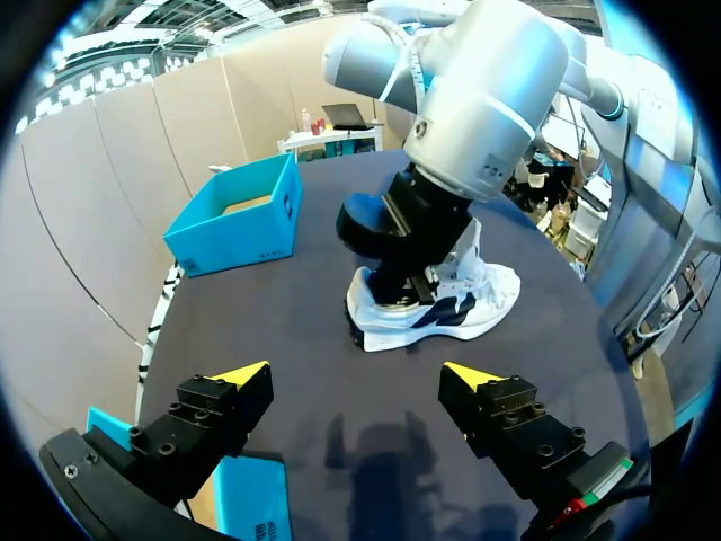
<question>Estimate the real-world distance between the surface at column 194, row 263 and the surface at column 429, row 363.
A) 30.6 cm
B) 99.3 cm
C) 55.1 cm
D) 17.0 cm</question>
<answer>C) 55.1 cm</answer>
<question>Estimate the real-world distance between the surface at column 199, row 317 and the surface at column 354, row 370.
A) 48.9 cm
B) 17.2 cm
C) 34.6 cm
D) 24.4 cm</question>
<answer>C) 34.6 cm</answer>
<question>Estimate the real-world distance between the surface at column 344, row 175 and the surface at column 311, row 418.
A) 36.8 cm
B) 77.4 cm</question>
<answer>B) 77.4 cm</answer>
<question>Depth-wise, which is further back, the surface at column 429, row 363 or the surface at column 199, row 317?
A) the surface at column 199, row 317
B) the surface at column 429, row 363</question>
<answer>A) the surface at column 199, row 317</answer>
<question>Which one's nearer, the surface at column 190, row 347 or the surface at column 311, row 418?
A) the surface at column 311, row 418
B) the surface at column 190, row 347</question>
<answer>A) the surface at column 311, row 418</answer>
